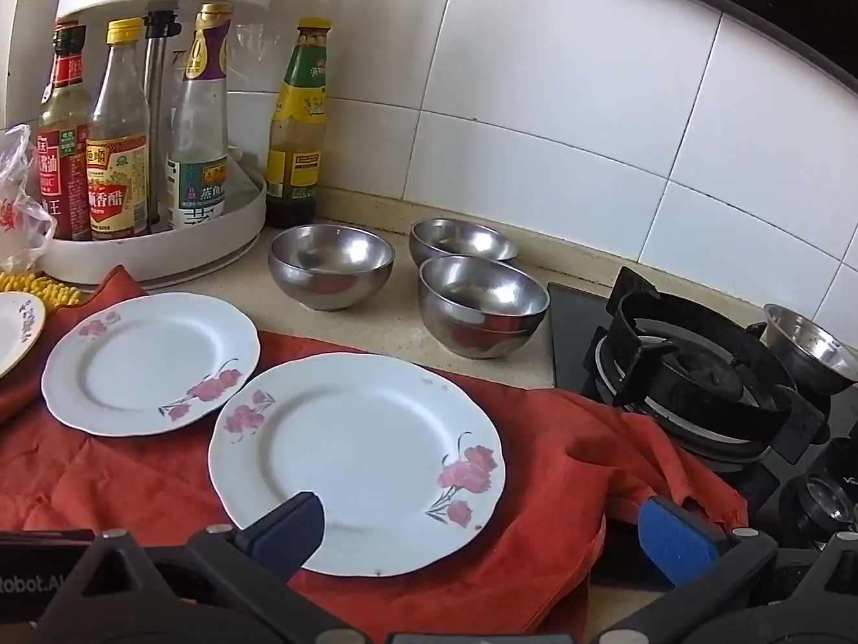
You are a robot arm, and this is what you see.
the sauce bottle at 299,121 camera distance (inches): 18.6
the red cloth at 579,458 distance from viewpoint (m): 0.295
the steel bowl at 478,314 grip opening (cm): 10.9
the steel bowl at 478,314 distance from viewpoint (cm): 35.5
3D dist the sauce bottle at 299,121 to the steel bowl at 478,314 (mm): 348
